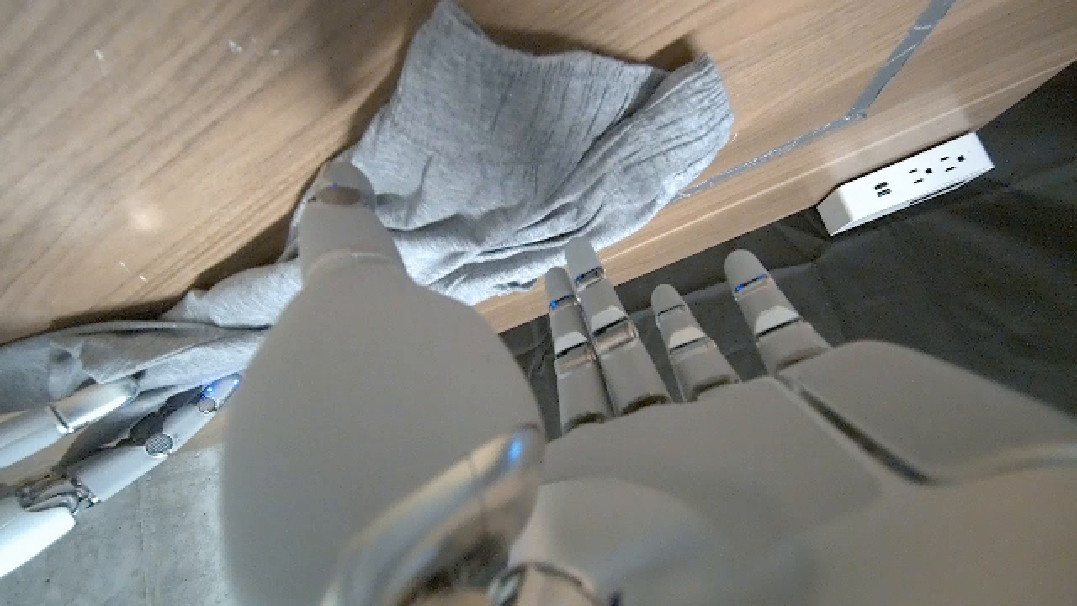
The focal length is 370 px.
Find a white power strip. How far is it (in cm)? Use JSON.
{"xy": [944, 167], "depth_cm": 44.0}
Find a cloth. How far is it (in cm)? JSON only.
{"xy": [525, 150], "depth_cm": 15.7}
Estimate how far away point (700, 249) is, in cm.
55.7
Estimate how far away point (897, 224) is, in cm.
49.4
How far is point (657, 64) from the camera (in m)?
0.178
